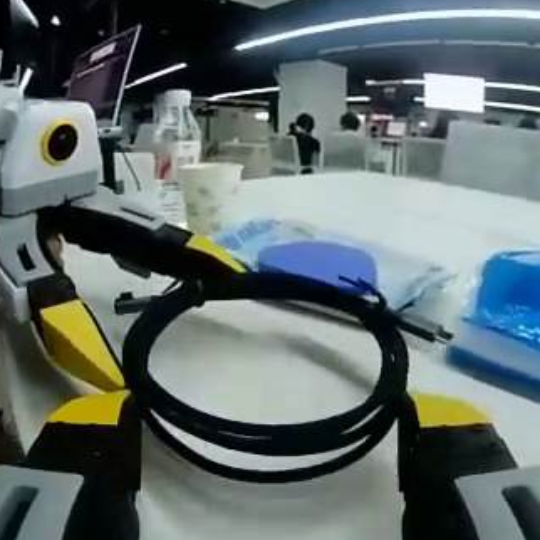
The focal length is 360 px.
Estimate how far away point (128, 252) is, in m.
0.23
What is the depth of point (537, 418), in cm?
12.3
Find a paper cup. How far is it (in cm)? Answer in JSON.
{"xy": [210, 183], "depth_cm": 36.1}
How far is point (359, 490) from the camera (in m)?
0.11
